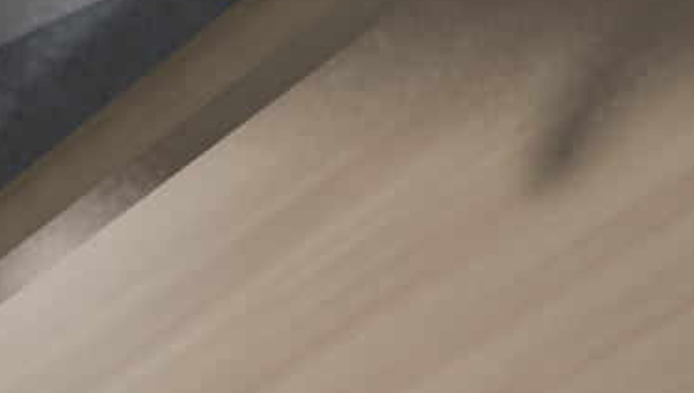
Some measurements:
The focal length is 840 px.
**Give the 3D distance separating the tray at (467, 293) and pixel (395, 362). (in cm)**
1.8cm

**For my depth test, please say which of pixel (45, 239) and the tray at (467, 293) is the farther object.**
the tray at (467, 293)

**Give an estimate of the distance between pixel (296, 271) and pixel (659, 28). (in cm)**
6.5cm

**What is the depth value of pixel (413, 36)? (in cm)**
12.8cm

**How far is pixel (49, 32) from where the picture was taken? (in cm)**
11.9cm

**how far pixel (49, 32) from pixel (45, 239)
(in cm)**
3.4cm

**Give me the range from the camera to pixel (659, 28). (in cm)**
13.5cm

